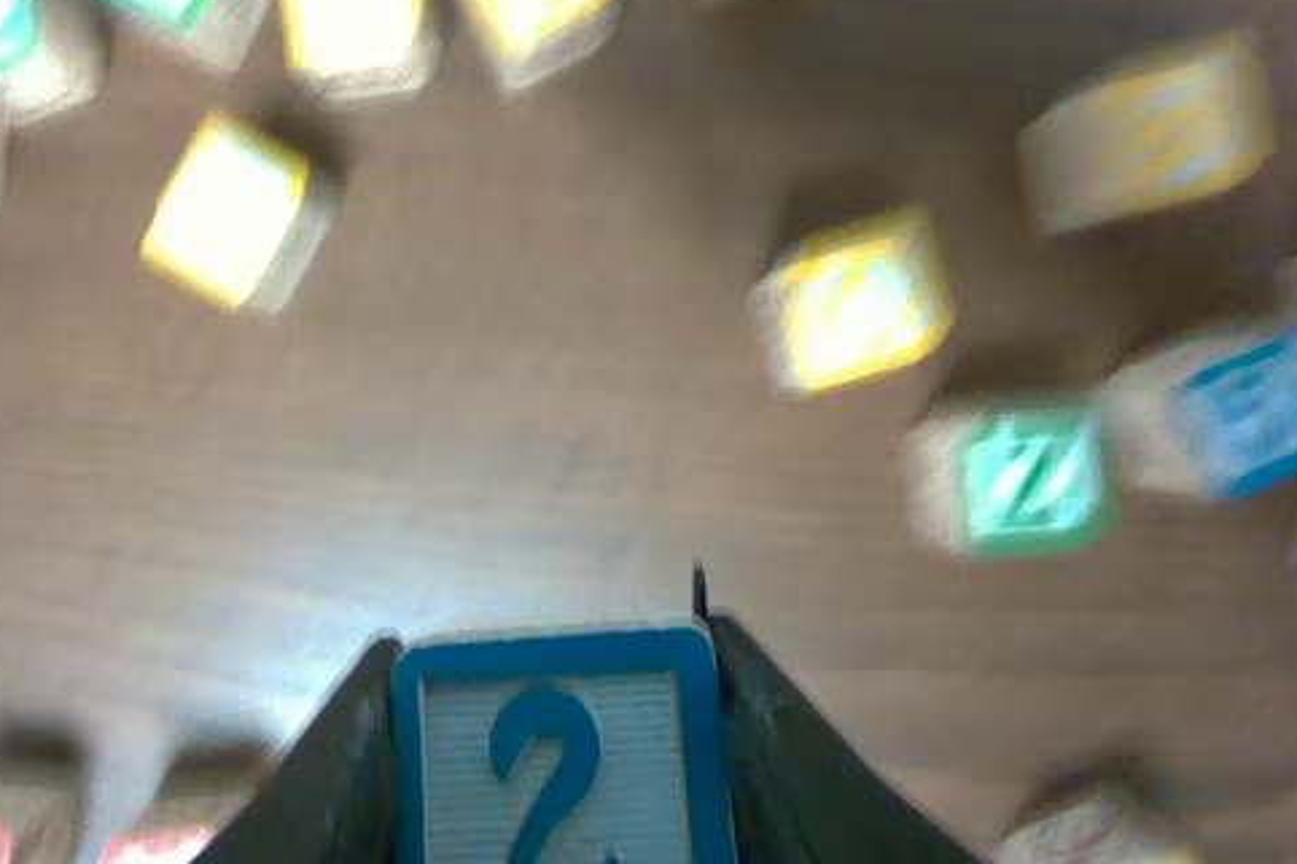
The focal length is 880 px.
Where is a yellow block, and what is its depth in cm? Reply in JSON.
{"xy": [854, 300], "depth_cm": 20.4}
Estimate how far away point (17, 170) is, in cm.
24.7
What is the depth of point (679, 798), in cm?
7.6
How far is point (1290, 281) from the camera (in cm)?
22.5
